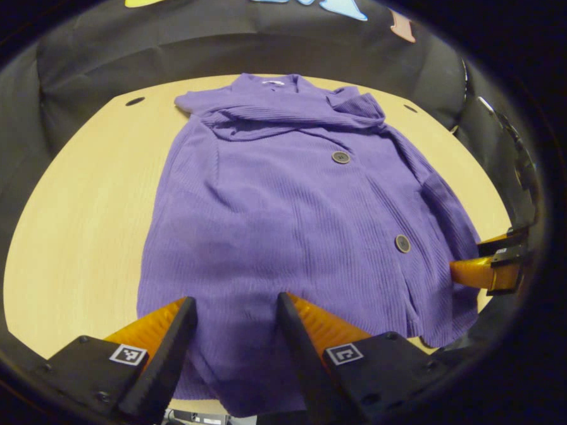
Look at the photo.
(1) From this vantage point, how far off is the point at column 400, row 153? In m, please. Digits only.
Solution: 0.280
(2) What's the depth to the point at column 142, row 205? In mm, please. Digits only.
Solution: 176
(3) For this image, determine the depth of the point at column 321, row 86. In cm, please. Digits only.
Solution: 47.6
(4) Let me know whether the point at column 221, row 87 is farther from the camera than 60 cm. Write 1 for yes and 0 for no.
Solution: 0
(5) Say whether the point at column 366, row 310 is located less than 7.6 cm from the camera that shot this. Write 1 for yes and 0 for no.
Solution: 0
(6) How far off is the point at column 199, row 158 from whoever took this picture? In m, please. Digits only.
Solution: 0.214
